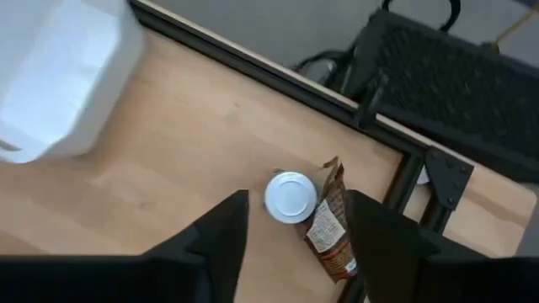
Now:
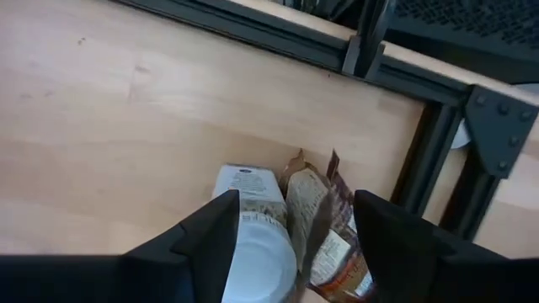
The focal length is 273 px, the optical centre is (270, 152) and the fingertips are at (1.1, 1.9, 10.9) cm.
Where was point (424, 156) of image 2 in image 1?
[399, 185]
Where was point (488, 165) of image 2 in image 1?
[441, 198]
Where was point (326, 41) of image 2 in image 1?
[344, 106]
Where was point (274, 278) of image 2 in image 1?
[303, 202]
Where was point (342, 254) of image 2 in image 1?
[339, 235]
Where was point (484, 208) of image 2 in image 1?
[441, 228]
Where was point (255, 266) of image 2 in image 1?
[295, 193]
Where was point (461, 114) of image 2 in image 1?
[423, 162]
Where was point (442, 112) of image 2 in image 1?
[411, 159]
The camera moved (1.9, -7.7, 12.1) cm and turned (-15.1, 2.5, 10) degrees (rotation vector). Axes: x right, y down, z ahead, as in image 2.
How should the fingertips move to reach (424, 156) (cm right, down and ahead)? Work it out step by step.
In image 1: (399, 185)
Lens distortion: small
With the camera's turn undone = (399, 185) rotated by (15.1, -2.5, -10) degrees = (384, 91)
Shift in y = 91 - 156 = -65 px
Pixels from centre = 91 - 152 = -61 px
Depth = (focal length * move down - pixels from centre * move ahead) / shift = (273 * (-7.7) - (-61) * 12.1) / (-65) = (-2102.1 - (-738.1)) / (-65) = -1364 / (-65) = 21.0 cm
Right of the camera = (x - centre x) * depth / focal length = (424 - 270) * 21.0 / 273 = 11.8 cm
Down from the camera = (y - centre y) * depth / focal length = (156 - 152) * 21.0 / 273 = 0.3 cm
From the fingertips = (right, down, depth) - fingertips = (11.8, 0.3, 21.0) - (1.1, 1.9, 10.9) = (10.7, -1.6, 10.1) cm
Is that point where the fingertips would close? no
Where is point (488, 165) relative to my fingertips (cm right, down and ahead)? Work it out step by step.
In image 1: (441, 198)
Lens distortion: small
With the camera's turn undone = (441, 198) rotated by (15.1, -2.5, -10) degrees = (425, 97)
Shift in y = 97 - 165 = -68 px
Pixels from centre = 97 - 152 = -55 px
Depth = (focal length * move down - pixels from centre * move ahead) / shift = (273 * (-7.7) - (-55) * 12.1) / (-68) = (-2102.1 - (-665.5)) / (-68) = -1436.6 / (-68) = 21.1 cm
Right of the camera ≈ 17.1 cm
Down from the camera ≈ 1.0 cm
From the fingertips = (right, down, depth) - fingertips = (17.1, 1.0, 21.1) - (1.1, 1.9, 10.9) = (16.0, -0.9, 10.2) cm
Is that point where the fingertips would close? no
